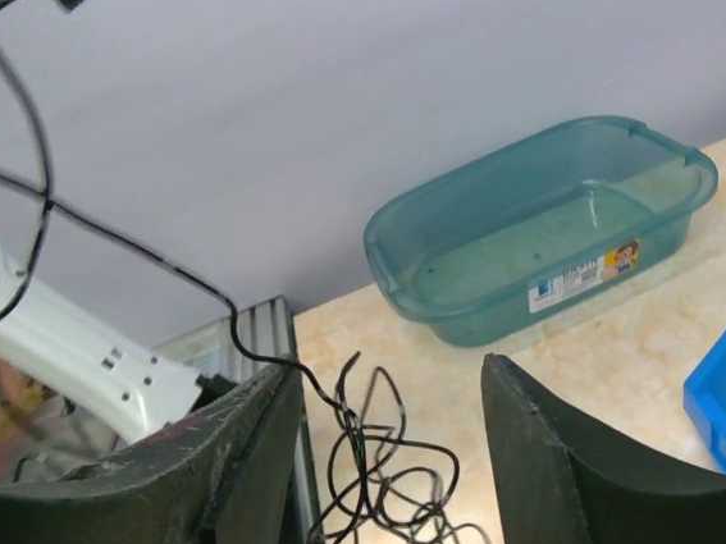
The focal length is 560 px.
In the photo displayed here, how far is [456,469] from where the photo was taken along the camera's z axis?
47.9cm

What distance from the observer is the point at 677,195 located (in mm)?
578

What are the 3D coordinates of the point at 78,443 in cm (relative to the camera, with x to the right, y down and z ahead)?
(-33.3, 20.2, 67.1)

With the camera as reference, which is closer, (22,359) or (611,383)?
(22,359)

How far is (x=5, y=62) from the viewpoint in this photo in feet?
1.867

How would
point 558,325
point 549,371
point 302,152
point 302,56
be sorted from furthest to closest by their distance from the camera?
point 302,152 → point 302,56 → point 558,325 → point 549,371

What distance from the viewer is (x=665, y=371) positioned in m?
0.476

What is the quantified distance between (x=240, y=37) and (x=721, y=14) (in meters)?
0.585

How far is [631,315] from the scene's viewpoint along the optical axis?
536mm

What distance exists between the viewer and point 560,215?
0.696 m

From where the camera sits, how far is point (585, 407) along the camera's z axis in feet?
1.568

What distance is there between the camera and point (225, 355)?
0.717 m

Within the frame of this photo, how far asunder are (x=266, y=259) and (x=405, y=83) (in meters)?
0.283

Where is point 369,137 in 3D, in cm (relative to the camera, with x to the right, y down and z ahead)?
(0.9, -16.1, 67.3)

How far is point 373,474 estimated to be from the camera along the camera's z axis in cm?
50.9

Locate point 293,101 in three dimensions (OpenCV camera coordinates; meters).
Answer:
(-0.076, -0.191, 0.635)

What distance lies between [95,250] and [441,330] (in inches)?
16.94

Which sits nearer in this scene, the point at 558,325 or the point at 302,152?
the point at 558,325

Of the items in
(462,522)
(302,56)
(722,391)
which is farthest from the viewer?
(302,56)

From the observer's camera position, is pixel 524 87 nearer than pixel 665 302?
No

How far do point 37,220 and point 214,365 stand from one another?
0.852 ft

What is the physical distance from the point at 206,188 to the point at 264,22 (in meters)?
0.200

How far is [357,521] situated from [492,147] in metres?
0.475
